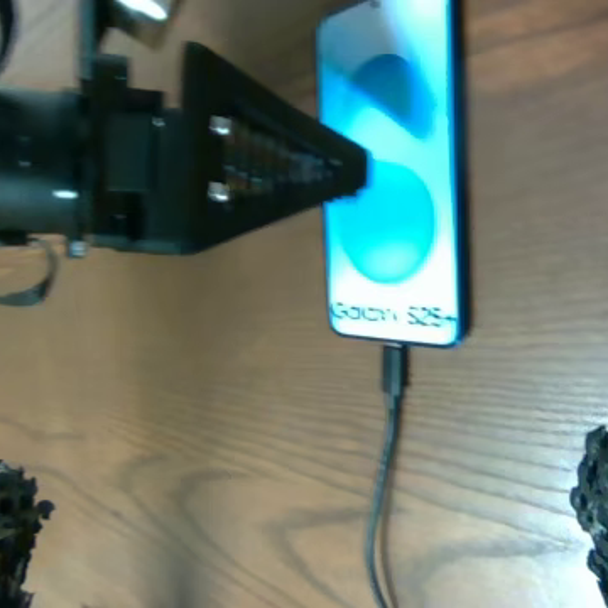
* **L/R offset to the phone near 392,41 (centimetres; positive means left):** -4.6
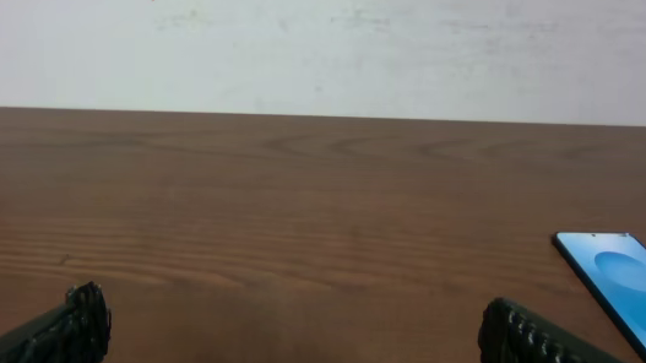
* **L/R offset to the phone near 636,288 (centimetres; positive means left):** -27.4
